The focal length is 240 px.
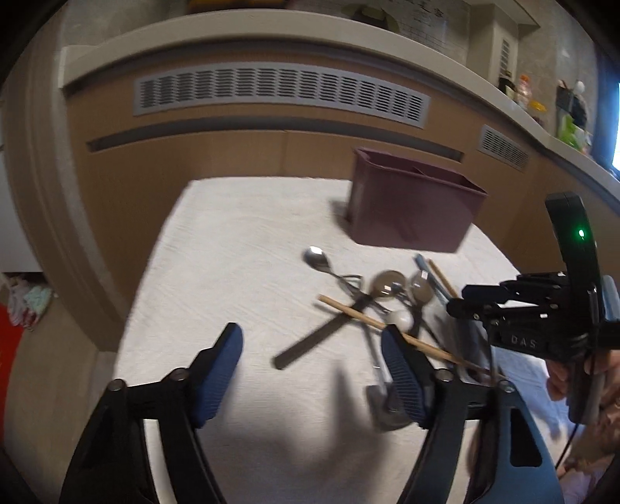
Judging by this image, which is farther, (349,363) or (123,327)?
(123,327)

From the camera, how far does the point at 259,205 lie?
0.340 m

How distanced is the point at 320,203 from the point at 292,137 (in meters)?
0.158

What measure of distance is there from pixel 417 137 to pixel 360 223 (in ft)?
1.079

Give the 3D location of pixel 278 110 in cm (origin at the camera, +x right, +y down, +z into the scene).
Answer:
(-5.8, -27.5, 36.6)

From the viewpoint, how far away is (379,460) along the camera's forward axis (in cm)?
11.2

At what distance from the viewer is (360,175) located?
26.2cm

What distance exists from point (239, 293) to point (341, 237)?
0.502 feet

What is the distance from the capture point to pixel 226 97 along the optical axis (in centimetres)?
32.9

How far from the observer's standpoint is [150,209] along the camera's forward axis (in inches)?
17.01

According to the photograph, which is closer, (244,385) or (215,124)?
(244,385)

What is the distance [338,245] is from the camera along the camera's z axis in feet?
0.944

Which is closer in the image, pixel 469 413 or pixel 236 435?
pixel 469 413

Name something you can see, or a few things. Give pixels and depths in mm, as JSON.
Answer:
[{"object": "counter", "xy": [233, 240], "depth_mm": 268}, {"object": "metal spoon", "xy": [318, 258], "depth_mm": 260}, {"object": "maroon bin", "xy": [411, 209], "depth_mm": 265}]

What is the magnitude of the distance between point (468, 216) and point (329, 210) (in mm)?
206

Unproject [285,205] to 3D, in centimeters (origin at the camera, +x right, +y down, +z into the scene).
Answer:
(-3.8, -8.5, 35.0)

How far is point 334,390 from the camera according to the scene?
0.501 feet

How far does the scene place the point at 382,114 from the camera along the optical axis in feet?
1.294
